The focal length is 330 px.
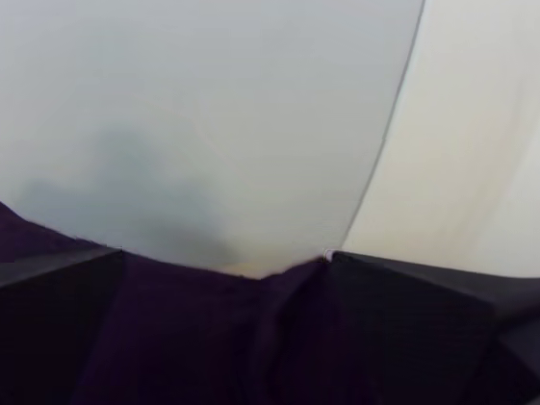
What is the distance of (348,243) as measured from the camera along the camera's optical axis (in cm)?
73.0

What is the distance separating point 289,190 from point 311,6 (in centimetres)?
29.5

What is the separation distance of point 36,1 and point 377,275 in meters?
0.377

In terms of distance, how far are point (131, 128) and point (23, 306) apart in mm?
359

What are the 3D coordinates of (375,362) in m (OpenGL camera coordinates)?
(0.029, -0.043, -0.079)

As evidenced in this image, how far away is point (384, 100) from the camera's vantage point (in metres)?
0.533

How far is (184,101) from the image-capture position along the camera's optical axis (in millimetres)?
382

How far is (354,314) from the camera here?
89mm

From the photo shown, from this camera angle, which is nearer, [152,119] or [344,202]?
[152,119]

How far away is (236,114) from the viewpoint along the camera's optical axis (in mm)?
426

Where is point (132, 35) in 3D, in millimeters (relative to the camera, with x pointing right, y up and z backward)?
(-147, 182, -305)

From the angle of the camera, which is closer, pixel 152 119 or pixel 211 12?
pixel 211 12

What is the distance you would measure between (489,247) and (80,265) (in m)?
1.631

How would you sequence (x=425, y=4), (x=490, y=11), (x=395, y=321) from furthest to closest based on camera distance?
(x=490, y=11) > (x=425, y=4) > (x=395, y=321)

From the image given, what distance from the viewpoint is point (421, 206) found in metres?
0.765

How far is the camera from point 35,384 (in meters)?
0.051

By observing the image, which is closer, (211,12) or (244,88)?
(211,12)

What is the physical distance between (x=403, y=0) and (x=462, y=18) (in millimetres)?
159

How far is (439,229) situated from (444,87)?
19.95 inches

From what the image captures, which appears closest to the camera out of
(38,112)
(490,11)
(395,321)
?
(395,321)

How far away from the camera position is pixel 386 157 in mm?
594

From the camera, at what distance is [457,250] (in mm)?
1151

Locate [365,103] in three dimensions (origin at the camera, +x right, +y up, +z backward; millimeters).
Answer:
(161, 160, -516)
